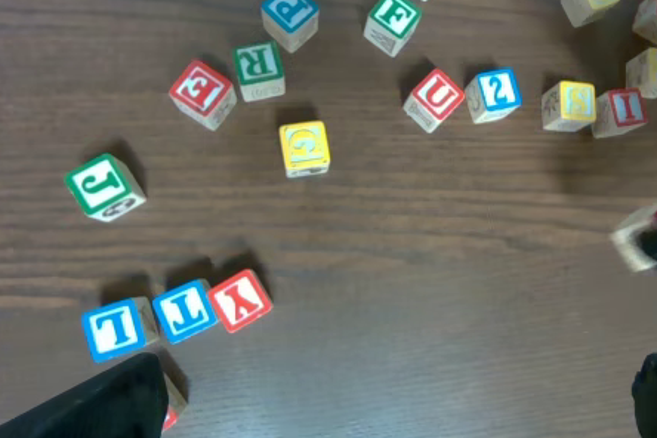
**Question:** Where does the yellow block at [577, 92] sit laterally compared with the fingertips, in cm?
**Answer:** right 14.0

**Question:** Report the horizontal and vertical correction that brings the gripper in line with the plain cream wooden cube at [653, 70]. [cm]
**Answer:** right 20.9 and up 0.5

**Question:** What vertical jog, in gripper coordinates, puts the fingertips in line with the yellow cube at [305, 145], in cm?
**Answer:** down 3.0

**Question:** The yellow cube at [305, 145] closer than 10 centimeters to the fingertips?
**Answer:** nope

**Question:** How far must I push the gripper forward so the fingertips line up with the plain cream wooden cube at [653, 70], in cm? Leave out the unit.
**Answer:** 32.9

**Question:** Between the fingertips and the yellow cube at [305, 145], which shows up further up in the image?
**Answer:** the yellow cube at [305, 145]

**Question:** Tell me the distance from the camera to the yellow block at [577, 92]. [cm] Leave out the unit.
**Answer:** 37.0

